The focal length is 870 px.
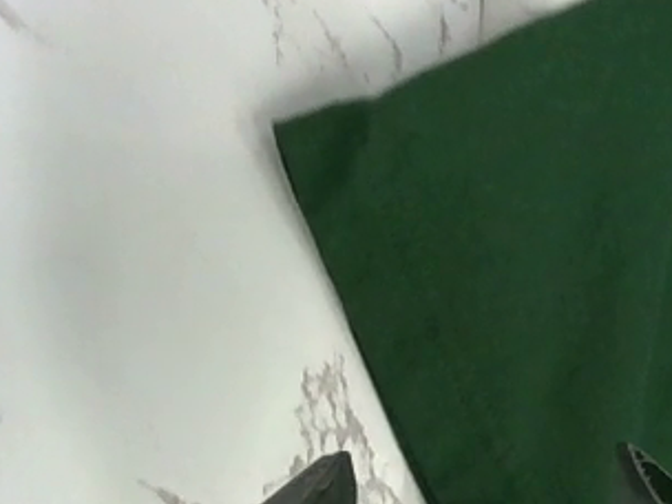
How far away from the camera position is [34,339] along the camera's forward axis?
0.202 metres

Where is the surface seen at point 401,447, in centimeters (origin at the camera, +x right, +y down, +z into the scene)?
(1.7, 5.2, 22.8)

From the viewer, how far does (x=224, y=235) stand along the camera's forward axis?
218mm

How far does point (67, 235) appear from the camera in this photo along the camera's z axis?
8.12 inches

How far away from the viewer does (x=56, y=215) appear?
20.6 centimetres

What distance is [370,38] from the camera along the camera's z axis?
0.771 ft

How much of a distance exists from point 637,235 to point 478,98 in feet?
0.191

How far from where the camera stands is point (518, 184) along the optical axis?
0.749 ft

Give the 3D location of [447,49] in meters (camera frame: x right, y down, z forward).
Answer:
(0.031, -0.055, 0.243)

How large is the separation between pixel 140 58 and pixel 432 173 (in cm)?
7.2

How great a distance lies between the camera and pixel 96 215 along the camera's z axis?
0.209 meters

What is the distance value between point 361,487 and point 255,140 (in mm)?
91

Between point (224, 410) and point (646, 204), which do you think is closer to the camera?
point (224, 410)

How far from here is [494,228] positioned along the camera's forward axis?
227 millimetres

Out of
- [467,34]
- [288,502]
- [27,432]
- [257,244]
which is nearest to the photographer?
[288,502]

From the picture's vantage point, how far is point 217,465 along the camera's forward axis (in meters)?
0.212

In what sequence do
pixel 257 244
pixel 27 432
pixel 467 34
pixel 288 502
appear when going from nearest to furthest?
1. pixel 288 502
2. pixel 27 432
3. pixel 257 244
4. pixel 467 34

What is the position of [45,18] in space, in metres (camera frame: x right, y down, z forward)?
(-0.062, -0.050, 0.209)

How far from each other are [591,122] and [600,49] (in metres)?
0.020

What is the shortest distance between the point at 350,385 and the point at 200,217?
56 mm

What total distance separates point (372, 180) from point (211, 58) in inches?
1.85

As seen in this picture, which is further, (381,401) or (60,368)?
(381,401)
